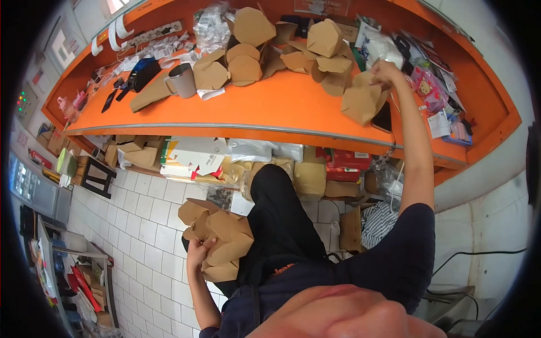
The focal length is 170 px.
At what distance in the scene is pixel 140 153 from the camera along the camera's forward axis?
1026 millimetres

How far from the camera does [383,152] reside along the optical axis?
0.496 metres

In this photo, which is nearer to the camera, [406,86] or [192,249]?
[406,86]

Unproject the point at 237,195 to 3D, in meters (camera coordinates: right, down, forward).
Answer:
(-0.273, 0.221, 1.240)

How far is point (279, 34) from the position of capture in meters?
0.673

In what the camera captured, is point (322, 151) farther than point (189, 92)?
Yes

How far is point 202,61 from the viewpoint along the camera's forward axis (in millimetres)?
468

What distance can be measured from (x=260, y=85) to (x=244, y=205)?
88.5 centimetres

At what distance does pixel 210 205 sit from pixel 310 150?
0.716 m

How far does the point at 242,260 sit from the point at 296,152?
2.057ft

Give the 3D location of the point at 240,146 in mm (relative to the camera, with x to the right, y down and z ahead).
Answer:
(-191, -108, 954)

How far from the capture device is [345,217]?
105.3 centimetres

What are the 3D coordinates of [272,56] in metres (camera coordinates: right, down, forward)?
(-0.010, -0.450, 0.615)

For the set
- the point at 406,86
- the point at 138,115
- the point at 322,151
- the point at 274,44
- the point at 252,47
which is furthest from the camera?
the point at 322,151

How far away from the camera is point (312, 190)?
3.027 feet

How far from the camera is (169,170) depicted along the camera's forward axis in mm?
1050

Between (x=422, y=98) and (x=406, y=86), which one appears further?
(x=422, y=98)

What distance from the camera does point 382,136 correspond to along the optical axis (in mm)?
443

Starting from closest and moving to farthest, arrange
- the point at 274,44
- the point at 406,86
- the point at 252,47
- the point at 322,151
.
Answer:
1. the point at 406,86
2. the point at 252,47
3. the point at 274,44
4. the point at 322,151

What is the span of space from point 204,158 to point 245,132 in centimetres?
30.5

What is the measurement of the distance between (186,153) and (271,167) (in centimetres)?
65.7

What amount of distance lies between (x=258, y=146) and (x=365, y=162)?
22.00 inches

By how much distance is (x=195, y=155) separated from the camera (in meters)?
1.024
